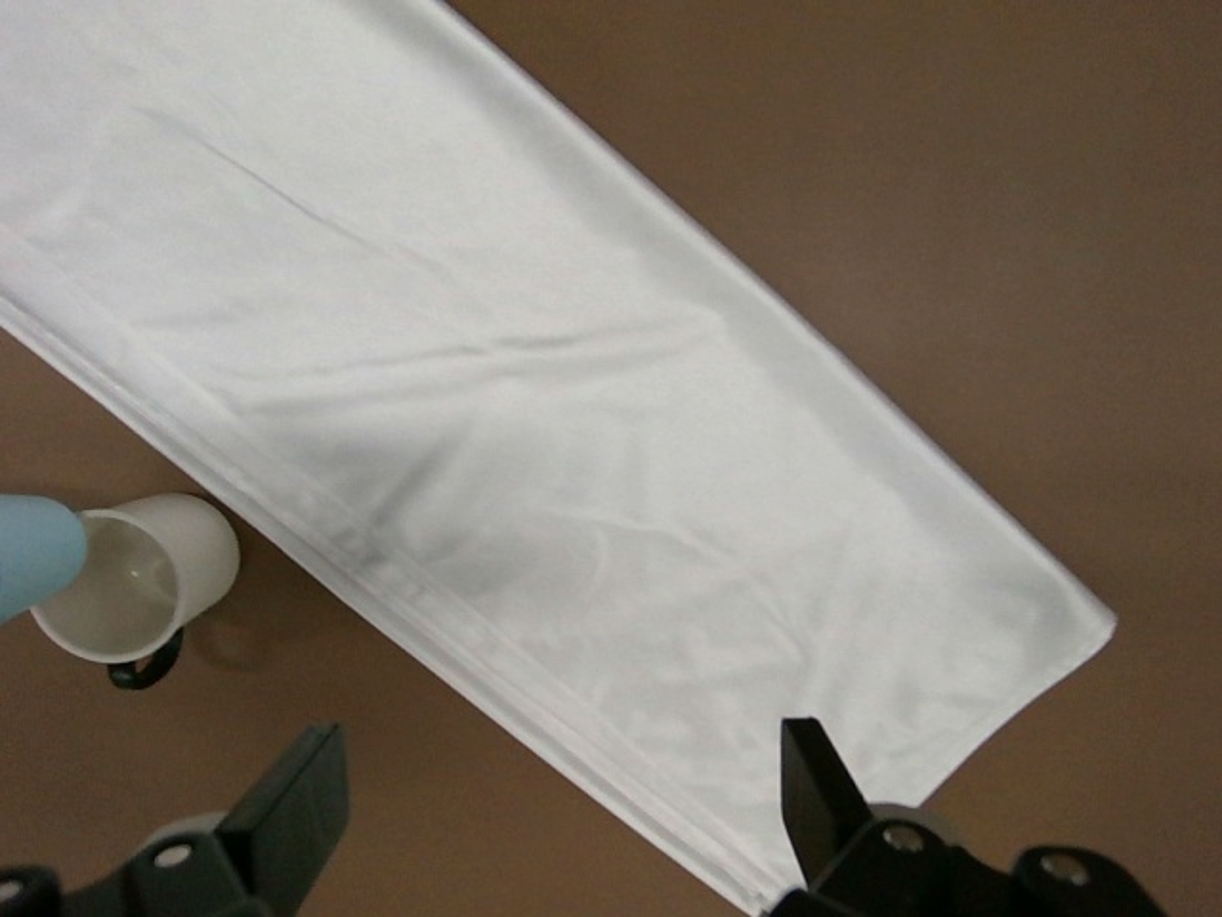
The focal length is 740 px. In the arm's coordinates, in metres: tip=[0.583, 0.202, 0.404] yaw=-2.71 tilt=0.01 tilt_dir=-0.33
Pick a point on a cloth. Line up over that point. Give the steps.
Cloth: pixel (575, 423)
Where the gripper would land: (597, 501)
Gap right in the picture ≈ -0.012 m
Gap up in the picture ≈ 0.050 m
Picture right, in the arm's axes = (cos(yaw), sin(yaw)) = (cos(-2.71), sin(-2.71)) = (-0.908, -0.418)
Picture up, in the arm's axes = (-sin(yaw), cos(yaw)) = (0.418, -0.908)
Move = gap right * picture right + gap up * picture up = -0.012 * (-0.908, -0.418) + 0.050 * (0.418, -0.908) = (0.032, -0.040) m
New position = tip + move = (0.583, 0.202) + (0.032, -0.040) = (0.615, 0.162) m
Length of the move = sqrt(0.032^2 + (-0.040)^2) = 0.051 m
Lined up before moving (within 0.02 m)? 0.051 >= 0.02, so no
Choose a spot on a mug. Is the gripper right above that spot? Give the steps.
Mug: pixel (134, 572)
Where the gripper would land: (597, 501)
Gap right in the picture ≈ -0.306 m
Gap up in the picture ≈ -0.046 m
Picture right, in the arm's axes = (cos(yaw), sin(yaw)) = (cos(-2.71), sin(-2.71)) = (-0.908, -0.418)
Picture up, in the arm's axes = (-sin(yaw), cos(yaw)) = (0.418, -0.908)
Move = gap right * picture right + gap up * picture up = -0.306 * (-0.908, -0.418) + (-0.046) * (0.418, -0.908) = (0.259, 0.170) m
New position = tip + move = (0.583, 0.202) + (0.259, 0.170) = (0.842, 0.372) m
Length of the move = sqrt(0.259^2 + 0.170^2) = 0.310 m
Lined up (within 0.02 m)? 0.310 >= 0.02, so no
